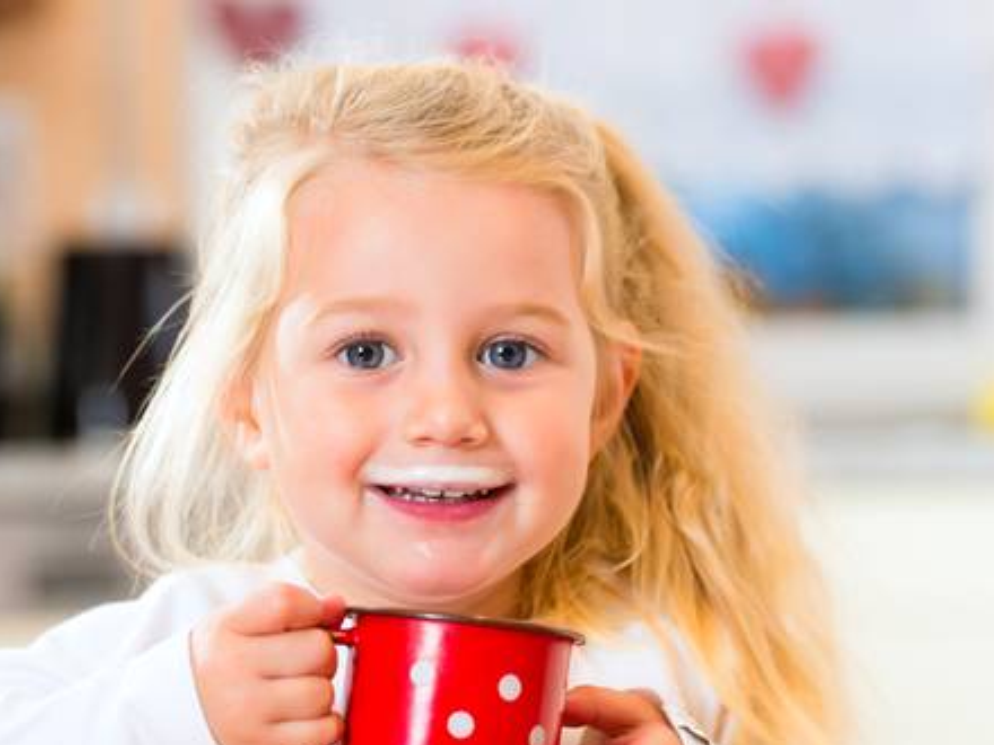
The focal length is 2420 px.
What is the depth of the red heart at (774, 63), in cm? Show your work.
Endpoints: (780, 27), (780, 109)
Real size ≈ 13.7 cm
Size in the image = 109 − 27 = 82 px
Depth = focal length × real size / size in the image = 2420 × 13.7 / 82 = 404.3 cm
